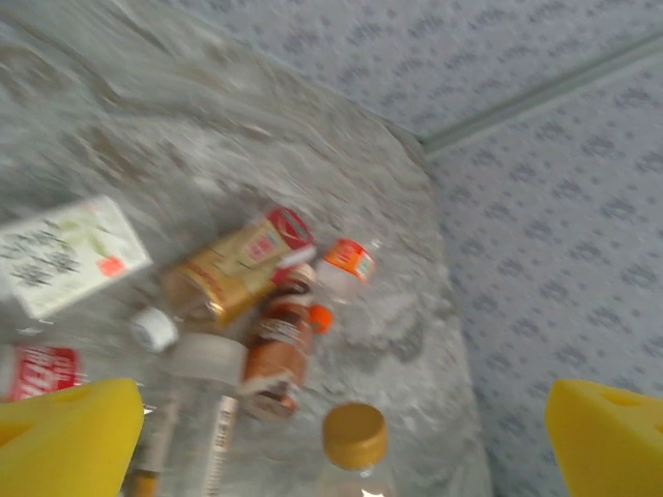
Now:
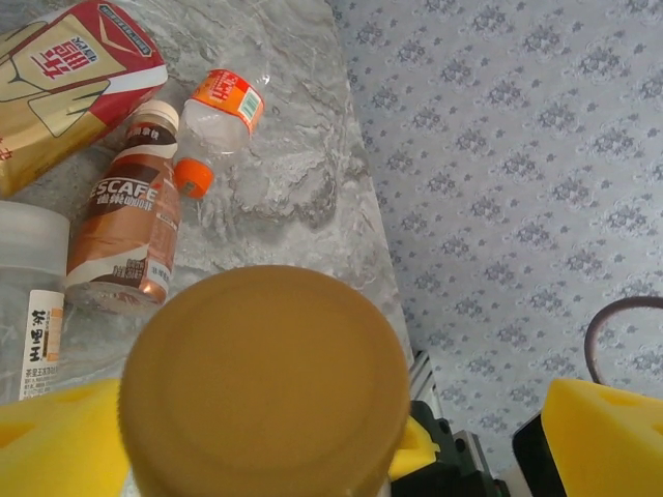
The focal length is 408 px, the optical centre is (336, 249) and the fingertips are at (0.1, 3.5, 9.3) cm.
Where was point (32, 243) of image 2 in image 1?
[227, 364]
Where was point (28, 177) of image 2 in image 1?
[230, 320]
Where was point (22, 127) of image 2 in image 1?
[236, 291]
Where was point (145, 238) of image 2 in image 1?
[288, 365]
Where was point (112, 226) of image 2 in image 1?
[269, 354]
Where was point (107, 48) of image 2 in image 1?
[283, 237]
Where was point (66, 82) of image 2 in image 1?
[260, 261]
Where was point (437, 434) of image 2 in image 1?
out of view
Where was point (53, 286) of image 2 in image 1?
[233, 394]
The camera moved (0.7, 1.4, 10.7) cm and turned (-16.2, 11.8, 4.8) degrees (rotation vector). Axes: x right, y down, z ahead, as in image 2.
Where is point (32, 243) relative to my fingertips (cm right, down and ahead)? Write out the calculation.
Same point in image 1: (227, 364)
Lens distortion: small
With the camera's turn undone = (227, 364) rotated by (16.2, -11.8, -4.8) degrees = (143, 262)
Disparity in x = 143 - 32 = 111 px
Pixels from centre = 143 - 336 = -193 px
Depth = (focal length · move right - pixels from centre · move ahead) / disparity = (408 · 0.7 - (-193) · 10.7) / 111 = (285.6 - (-2065.1)) / 111 = 2350.7 / 111 = 21.2 cm
Right of the camera ≈ -16.0 cm
Down from the camera ≈ -0.3 cm
Offset = (right, down, depth) - fingertips = (-16.0, -0.3, 21.2) - (0.1, 3.5, 9.3) = (-16.1, -3.8, 11.9) cm
Between the fingers? no
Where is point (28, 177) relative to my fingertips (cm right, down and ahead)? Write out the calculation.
Same point in image 1: (230, 320)
Lens distortion: small
With the camera's turn undone = (230, 320) rotated by (16.2, -11.8, -4.8) degrees = (137, 217)
Disparity in x = 137 - 28 = 109 px
Pixels from centre = 137 - 336 = -199 px
Depth = (focal length · move right - pixels from centre · move ahead) / disparity = (408 · 0.7 - (-199) · 10.7) / 109 = (285.6 - (-2129.3)) / 109 = 2414.9 / 109 = 22.2 cm
Right of the camera ≈ -17.0 cm
Down from the camera ≈ -4.0 cm
Offset = (right, down, depth) - fingertips = (-17.0, -4.0, 22.2) - (0.1, 3.5, 9.3) = (-17.1, -7.5, 12.9) cm
Between the fingers? no
